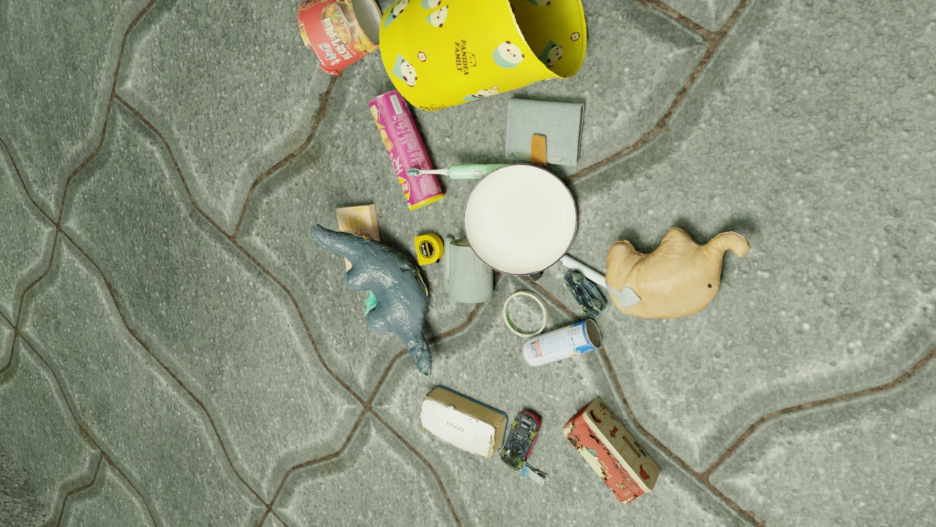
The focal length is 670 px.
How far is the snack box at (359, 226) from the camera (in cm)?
136.3
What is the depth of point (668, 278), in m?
0.995
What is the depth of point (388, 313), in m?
1.244
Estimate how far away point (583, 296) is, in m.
1.122
